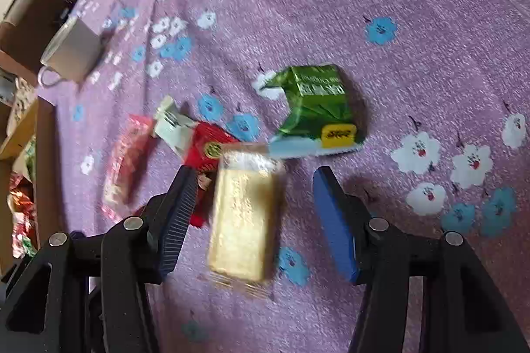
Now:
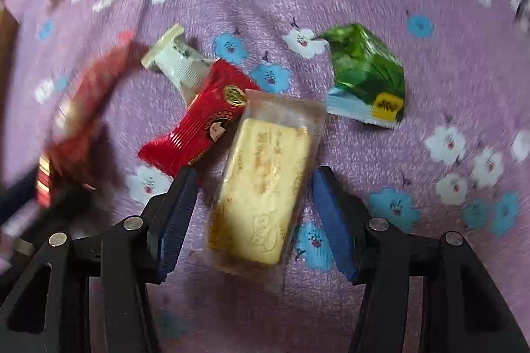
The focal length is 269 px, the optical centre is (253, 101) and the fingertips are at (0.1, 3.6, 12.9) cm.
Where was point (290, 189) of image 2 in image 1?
[262, 221]
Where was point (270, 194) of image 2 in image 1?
[247, 227]
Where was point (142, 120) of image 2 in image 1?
[159, 179]
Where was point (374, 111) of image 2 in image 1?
[325, 143]
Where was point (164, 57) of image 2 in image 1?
[160, 128]
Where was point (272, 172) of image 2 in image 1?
[247, 210]
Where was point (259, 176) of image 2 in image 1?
[237, 214]
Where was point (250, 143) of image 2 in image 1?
[227, 189]
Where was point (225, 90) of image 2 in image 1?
[205, 147]
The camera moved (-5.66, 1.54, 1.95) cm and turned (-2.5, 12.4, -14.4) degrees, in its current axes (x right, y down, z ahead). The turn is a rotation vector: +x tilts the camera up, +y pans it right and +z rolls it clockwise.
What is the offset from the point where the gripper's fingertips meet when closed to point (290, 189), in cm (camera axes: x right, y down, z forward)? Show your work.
Match in image 1: (262, 221)
Lens distortion: small
With the camera's turn undone = (262, 221) rotated by (2.5, -12.4, 14.4) degrees = (175, 202)
Disparity in x = 175 - 290 = -115 px
Pixels from centre = 175 - 253 = -78 px
Depth = (focal length · move right - pixels from centre · move ahead) / disparity = (269 · (-5.66) - (-78) · 1.95) / (-115) = (-1522.54 - (-152.1)) / (-115) = -1370.44 / (-115) = 11.9 cm
Right of the camera ≈ 1.7 cm
Down from the camera ≈ 4.1 cm
Offset = (right, down, depth) - fingertips = (1.7, 4.1, 11.9) - (0.1, 3.6, 12.9) = (1.6, 0.5, -1.0) cm
Between the fingers? yes
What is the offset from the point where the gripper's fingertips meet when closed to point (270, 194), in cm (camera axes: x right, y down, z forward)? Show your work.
Match in image 1: (247, 227)
Lens distortion: small
With the camera's turn undone = (247, 227) rotated by (2.5, -12.4, 14.4) degrees = (158, 205)
Disparity in x = 158 - 270 = -112 px
Pixels from centre = 158 - 253 = -95 px
Depth = (focal length · move right - pixels from centre · move ahead) / disparity = (269 · (-5.66) - (-95) · 1.95) / (-112) = (-1522.54 - (-185.25)) / (-112) = -1337.29 / (-112) = 11.9 cm
Right of the camera ≈ 0.8 cm
Down from the camera ≈ 4.4 cm
Offset = (right, down, depth) - fingertips = (0.8, 4.4, 11.9) - (0.1, 3.6, 12.9) = (0.7, 0.8, -1.0) cm
Between the fingers? yes
